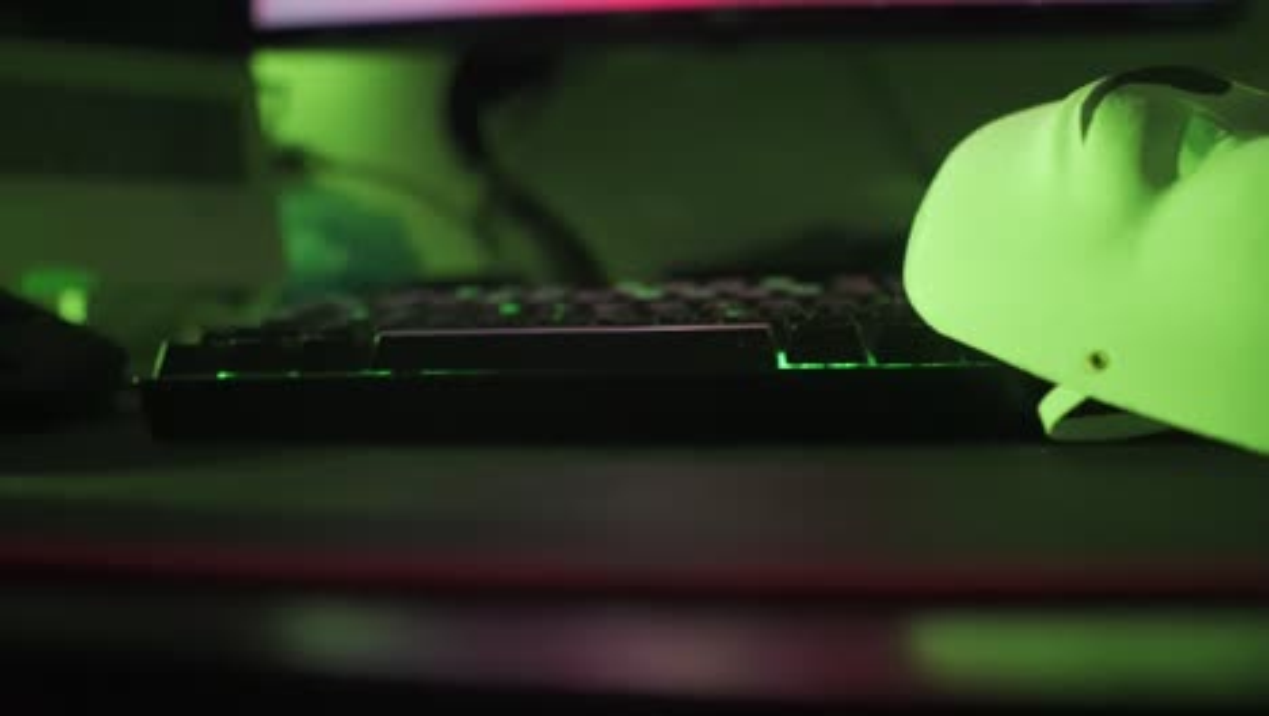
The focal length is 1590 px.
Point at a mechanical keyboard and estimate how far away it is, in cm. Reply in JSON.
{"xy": [589, 364], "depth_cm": 45.9}
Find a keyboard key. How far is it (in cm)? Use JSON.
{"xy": [578, 351], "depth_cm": 46.3}
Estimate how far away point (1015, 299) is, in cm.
43.5
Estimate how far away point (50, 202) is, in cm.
66.6
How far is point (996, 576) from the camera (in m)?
0.351
